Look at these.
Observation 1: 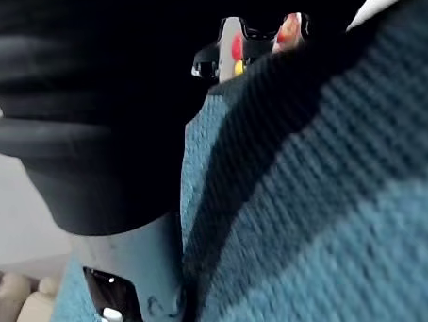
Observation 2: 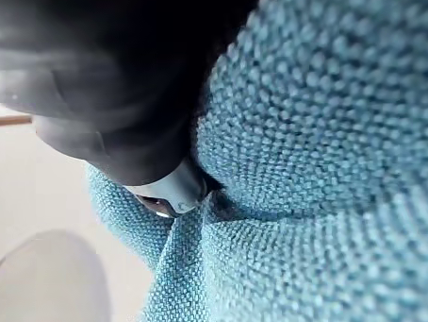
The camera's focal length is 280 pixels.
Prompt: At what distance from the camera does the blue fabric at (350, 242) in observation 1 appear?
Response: 5.4 centimetres

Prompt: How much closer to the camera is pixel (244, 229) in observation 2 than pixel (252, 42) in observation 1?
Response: 5.6 centimetres

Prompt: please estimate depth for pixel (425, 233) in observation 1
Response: 4.5 centimetres

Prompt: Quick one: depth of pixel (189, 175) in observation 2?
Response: 7.8 centimetres

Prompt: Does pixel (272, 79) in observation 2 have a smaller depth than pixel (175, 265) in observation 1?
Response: yes

